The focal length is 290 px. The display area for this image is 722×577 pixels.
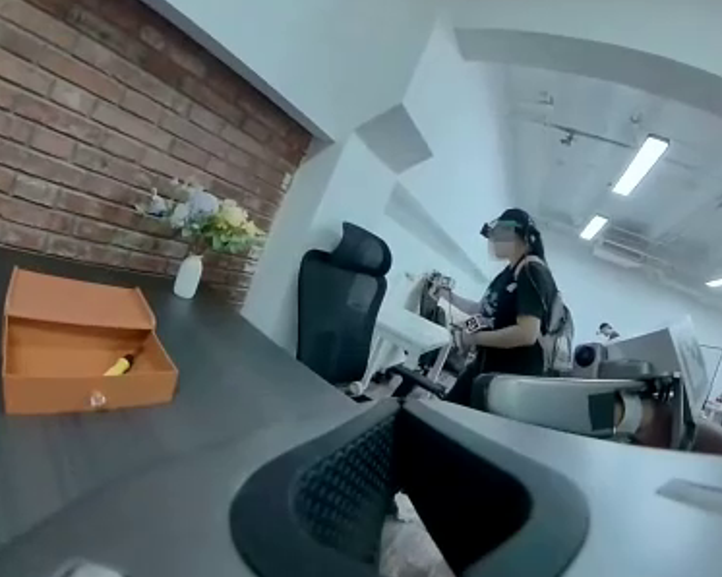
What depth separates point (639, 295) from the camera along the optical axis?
3.861 meters

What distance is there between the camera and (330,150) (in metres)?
1.060

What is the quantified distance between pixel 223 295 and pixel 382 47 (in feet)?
3.878

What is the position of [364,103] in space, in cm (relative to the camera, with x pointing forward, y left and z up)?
(99.7, 0.1, 70.6)

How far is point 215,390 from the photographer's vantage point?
1.636ft

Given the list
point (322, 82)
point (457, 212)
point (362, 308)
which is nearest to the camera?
point (322, 82)

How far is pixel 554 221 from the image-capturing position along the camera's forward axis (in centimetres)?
461.9

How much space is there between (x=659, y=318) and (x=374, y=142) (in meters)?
5.944

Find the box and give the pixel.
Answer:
[86, 355]

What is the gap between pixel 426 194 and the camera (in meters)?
1.769

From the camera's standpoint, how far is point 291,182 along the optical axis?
3.713ft

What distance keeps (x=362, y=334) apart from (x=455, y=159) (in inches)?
59.76

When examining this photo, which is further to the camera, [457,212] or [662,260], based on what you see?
[662,260]

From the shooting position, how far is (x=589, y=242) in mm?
4387

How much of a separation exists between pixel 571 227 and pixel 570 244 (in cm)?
33.2

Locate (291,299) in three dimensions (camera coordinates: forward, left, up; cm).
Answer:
(111.3, 26.5, -4.2)

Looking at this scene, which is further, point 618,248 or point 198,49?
point 618,248

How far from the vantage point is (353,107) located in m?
1.021
